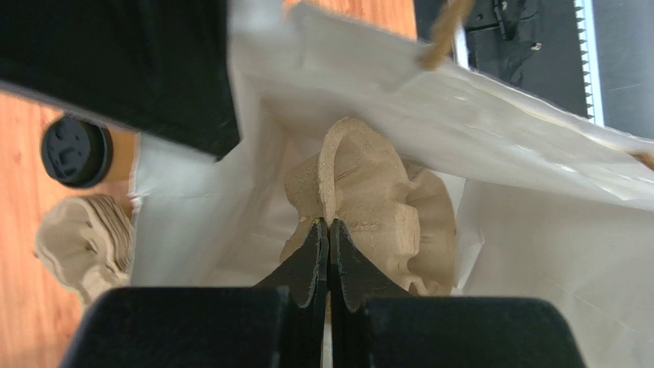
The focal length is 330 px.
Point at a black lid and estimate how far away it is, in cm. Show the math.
Location: (75, 142)
Edges: (41, 141), (110, 166)
Span in the image = sqrt((110 - 41)^2 + (166 - 141)^2) = 73 px
Real span: about 8.5 cm
Distance = focal length * real span / span in the image = 330 * 8.5 / 73 = 38.4 cm
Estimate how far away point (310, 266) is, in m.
0.091
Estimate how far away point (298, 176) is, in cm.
15.7
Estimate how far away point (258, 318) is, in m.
0.032
